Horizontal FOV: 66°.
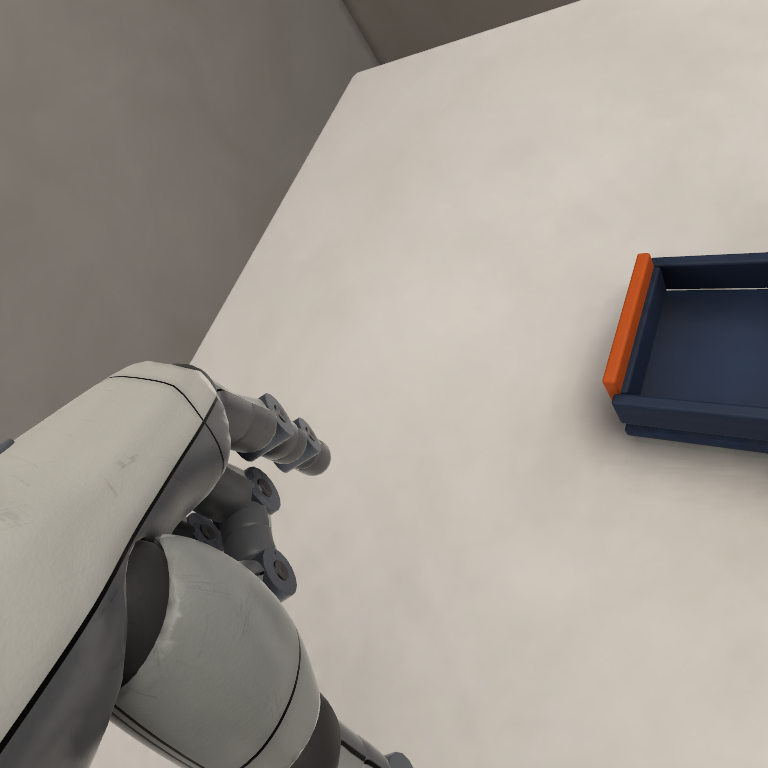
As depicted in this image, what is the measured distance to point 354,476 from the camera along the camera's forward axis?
1.586 feet

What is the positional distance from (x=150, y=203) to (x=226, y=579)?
1.91 m

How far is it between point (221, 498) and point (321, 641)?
0.30 meters

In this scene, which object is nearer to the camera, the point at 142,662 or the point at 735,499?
the point at 142,662

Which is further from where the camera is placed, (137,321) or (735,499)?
(137,321)

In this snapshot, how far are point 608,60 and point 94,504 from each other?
659 millimetres

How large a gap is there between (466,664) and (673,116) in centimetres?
46.6

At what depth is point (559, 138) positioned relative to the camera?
56.6cm

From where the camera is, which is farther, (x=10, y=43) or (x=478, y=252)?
(x=10, y=43)

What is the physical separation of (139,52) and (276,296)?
58.23 inches

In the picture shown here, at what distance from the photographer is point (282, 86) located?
7.034 feet

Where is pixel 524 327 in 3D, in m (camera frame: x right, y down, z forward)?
(0.112, -0.045, 0.471)

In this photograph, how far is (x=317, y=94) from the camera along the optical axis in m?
2.28

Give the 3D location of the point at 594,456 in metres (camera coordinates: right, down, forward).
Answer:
(0.137, 0.047, 0.387)

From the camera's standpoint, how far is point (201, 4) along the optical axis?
6.128 ft

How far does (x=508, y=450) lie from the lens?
0.42 m

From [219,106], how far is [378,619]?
6.407 feet

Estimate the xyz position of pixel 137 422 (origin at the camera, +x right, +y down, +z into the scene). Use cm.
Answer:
(-4.5, 0.7, 10.7)

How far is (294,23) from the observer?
7.096 feet

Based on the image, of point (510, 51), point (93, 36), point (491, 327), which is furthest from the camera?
point (93, 36)

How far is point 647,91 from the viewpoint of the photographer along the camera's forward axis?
536 millimetres

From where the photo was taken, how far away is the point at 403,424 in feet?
1.59

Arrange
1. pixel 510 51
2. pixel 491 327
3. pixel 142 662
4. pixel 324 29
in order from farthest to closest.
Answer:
1. pixel 324 29
2. pixel 510 51
3. pixel 491 327
4. pixel 142 662
